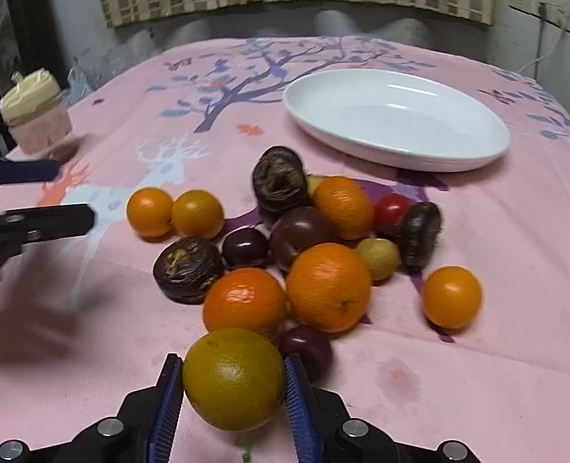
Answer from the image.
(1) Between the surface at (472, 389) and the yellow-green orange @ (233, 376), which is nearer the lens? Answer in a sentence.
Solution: Of the yellow-green orange @ (233, 376) and the surface at (472, 389), the lower depth value goes to the yellow-green orange @ (233, 376).
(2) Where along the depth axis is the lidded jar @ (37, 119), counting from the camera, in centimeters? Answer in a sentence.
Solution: Along the camera's viewing axis, the lidded jar @ (37, 119) is 31.1 cm out.
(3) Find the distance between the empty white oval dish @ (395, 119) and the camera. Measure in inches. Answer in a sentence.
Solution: In this image, the depth of the empty white oval dish @ (395, 119) is roughly 14.8 in.
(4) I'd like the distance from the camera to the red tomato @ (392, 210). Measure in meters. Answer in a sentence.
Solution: The estimated depth of the red tomato @ (392, 210) from the camera is 0.219 m.
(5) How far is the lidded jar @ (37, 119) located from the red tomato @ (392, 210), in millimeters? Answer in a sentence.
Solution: Measured point to point, the lidded jar @ (37, 119) and the red tomato @ (392, 210) are 389 mm apart.
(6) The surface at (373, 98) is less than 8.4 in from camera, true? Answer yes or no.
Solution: no
